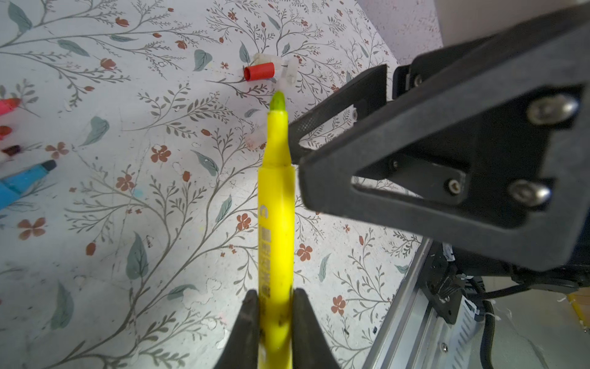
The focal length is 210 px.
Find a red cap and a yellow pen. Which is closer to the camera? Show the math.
Red cap: pixel (259, 71), depth ≈ 25.7 cm
Yellow pen: pixel (277, 208), depth ≈ 7.8 cm
Compare the depths: 7.8 < 25.7
Answer: yellow pen
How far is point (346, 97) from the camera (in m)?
0.122
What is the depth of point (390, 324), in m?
0.243
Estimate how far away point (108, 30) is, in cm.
20.3
